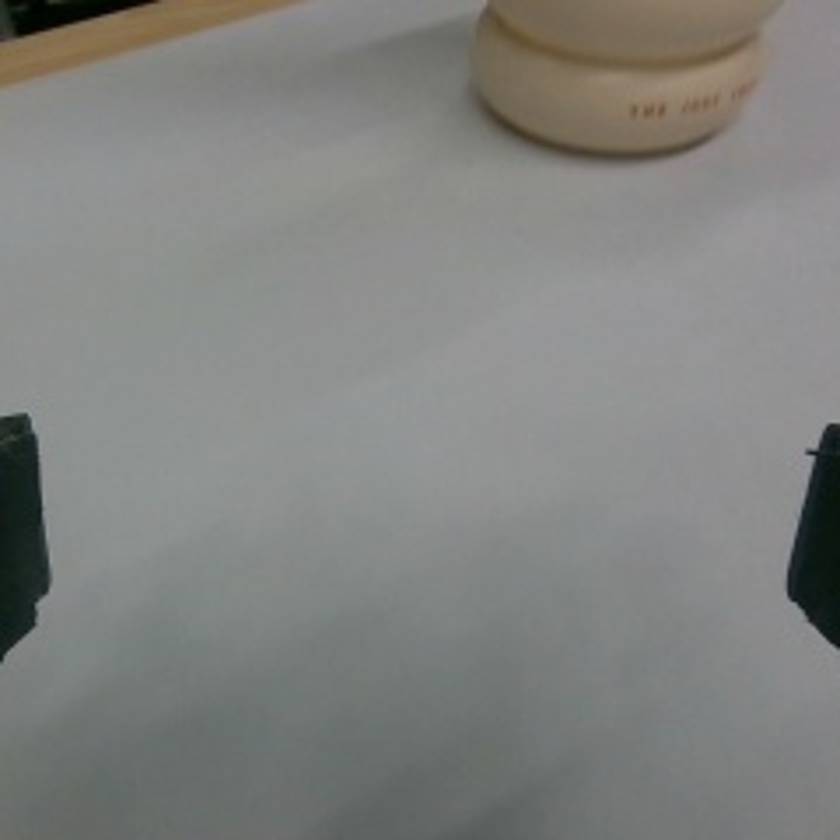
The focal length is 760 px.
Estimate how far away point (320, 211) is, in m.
0.253
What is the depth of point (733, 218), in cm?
24.3
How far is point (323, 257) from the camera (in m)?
0.238
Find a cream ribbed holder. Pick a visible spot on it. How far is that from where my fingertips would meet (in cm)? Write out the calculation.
Where the fingertips would meet: pixel (411, 471), depth: about 11.4 cm
Cream ribbed holder: pixel (624, 71), depth: about 24.2 cm
Ahead = object depth - fingertip depth = 24.2 - 11.4 = 12.8 cm
Right of the fingertips: about 7.9 cm
Down from the fingertips: about -11.9 cm
Straight-line distance = sqrt(ahead^2 + right^2 + down^2) = sqrt(12.8^2 + 7.9^2 + (-11.9)^2) = 19.2 cm
